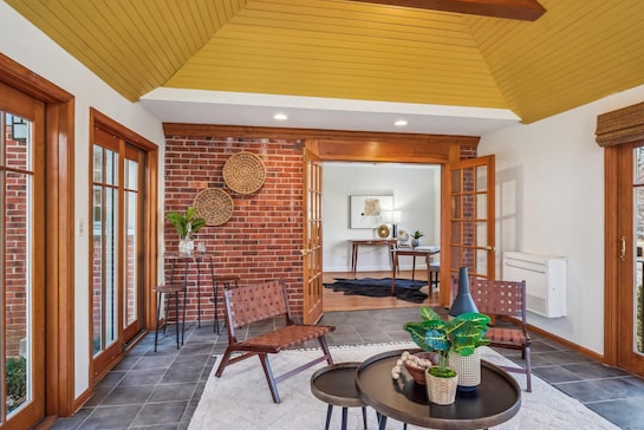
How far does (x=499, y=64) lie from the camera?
12.0 feet

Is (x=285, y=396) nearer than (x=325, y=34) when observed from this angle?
Yes

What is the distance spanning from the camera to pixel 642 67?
281 cm

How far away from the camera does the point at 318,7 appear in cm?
315

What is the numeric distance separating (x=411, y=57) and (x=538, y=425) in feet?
10.1

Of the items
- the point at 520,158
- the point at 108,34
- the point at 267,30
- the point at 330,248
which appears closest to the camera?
the point at 108,34

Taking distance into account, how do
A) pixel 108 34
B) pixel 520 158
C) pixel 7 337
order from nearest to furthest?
pixel 7 337, pixel 108 34, pixel 520 158

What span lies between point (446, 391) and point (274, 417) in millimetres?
1274

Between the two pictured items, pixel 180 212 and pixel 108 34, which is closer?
pixel 108 34

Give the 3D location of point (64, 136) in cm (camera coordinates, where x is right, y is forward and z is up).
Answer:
(-163, 254, 50)

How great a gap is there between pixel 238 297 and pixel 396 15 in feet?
8.79

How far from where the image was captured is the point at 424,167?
8.89 meters

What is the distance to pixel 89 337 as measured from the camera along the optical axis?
285 cm

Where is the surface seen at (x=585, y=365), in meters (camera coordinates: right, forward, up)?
(2.30, 3.21, -1.31)

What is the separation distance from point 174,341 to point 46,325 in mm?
1646

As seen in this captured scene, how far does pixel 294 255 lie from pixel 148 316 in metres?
1.80

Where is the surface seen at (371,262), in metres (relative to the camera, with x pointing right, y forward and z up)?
(1.17, 8.86, -1.11)

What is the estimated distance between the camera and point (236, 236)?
486 centimetres

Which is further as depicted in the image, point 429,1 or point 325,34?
point 325,34

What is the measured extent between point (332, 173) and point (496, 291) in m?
5.93

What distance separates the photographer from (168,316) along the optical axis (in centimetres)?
472

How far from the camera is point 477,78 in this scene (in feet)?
12.7

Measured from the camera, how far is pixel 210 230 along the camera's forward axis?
4817mm
